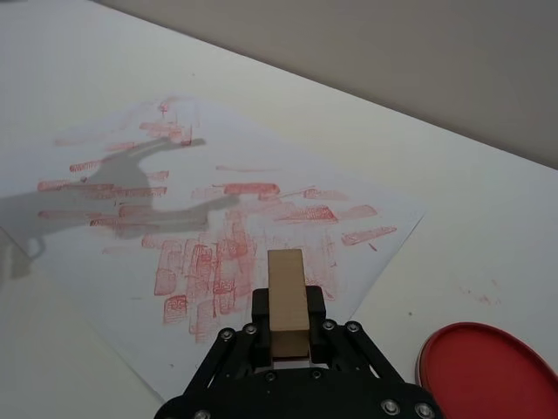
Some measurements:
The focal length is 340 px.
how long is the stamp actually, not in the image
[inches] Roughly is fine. approximately 2 inches
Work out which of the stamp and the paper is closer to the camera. the stamp
